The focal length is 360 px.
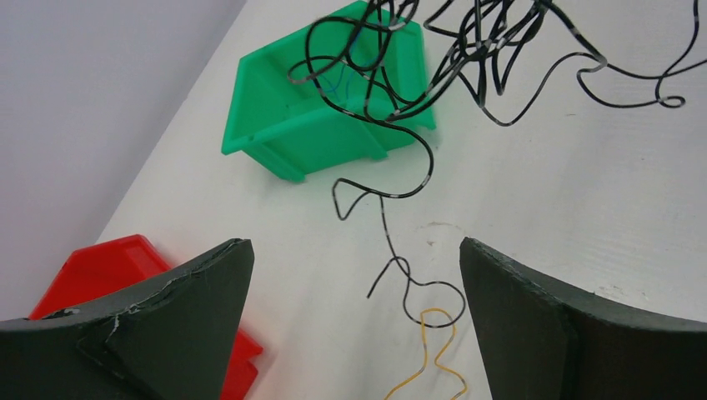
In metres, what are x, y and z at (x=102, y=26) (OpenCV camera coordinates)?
(-0.347, -0.245, 0.480)

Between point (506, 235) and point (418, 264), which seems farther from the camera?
point (418, 264)

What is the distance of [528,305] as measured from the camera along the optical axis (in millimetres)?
89

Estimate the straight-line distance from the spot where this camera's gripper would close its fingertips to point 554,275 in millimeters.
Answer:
156

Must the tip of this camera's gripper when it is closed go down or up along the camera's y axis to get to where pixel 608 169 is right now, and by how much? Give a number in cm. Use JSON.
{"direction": "up", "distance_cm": 4.4}

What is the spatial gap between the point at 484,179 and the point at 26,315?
2.018ft

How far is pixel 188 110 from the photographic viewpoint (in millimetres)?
548

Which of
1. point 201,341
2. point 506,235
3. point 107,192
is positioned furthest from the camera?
point 107,192

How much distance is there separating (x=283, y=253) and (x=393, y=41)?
0.746 ft

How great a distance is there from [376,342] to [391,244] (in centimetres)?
7.6

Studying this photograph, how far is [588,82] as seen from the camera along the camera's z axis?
0.276 metres

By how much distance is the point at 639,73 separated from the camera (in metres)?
0.261

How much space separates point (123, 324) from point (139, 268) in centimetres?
34.9

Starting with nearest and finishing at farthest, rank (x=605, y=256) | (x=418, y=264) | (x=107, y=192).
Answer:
(x=605, y=256)
(x=418, y=264)
(x=107, y=192)

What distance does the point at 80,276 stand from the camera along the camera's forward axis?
38.1 centimetres

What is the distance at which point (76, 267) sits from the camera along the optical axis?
376 millimetres

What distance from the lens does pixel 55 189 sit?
481mm

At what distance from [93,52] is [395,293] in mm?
516

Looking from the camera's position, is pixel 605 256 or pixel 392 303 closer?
pixel 605 256

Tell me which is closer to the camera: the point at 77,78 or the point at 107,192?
the point at 77,78

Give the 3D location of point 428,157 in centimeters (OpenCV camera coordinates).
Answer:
(6.1, -4.3, 31.5)

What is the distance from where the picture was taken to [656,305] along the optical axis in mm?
203

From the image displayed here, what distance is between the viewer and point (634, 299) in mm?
209

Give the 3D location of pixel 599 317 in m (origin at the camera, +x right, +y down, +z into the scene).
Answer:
(0.047, 0.021, 0.070)

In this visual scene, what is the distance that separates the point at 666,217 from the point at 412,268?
16.5cm

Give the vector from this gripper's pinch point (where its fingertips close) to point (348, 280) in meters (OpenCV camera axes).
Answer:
(-0.008, 0.043, 0.153)

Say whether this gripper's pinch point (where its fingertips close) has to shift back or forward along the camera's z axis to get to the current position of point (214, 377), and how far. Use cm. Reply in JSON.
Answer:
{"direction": "back", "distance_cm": 3.7}
